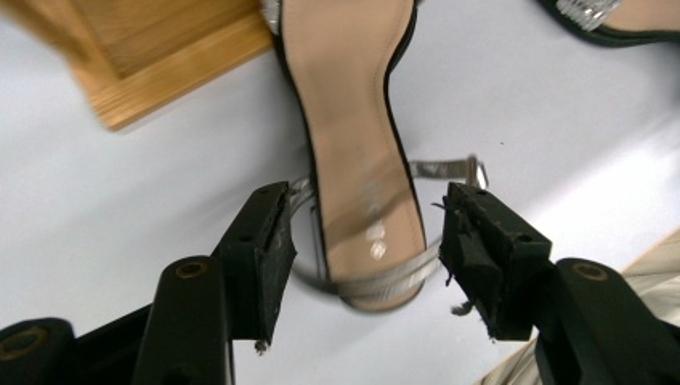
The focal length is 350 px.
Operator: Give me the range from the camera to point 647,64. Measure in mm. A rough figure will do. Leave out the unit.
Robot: 255
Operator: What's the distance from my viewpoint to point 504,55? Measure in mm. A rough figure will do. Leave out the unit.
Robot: 239
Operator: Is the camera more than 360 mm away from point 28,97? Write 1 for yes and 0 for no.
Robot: 0
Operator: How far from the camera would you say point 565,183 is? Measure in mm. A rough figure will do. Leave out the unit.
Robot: 242
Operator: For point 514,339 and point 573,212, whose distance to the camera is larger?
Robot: point 573,212
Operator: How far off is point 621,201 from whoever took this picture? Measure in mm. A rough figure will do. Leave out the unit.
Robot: 248
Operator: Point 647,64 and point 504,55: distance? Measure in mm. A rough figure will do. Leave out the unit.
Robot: 114
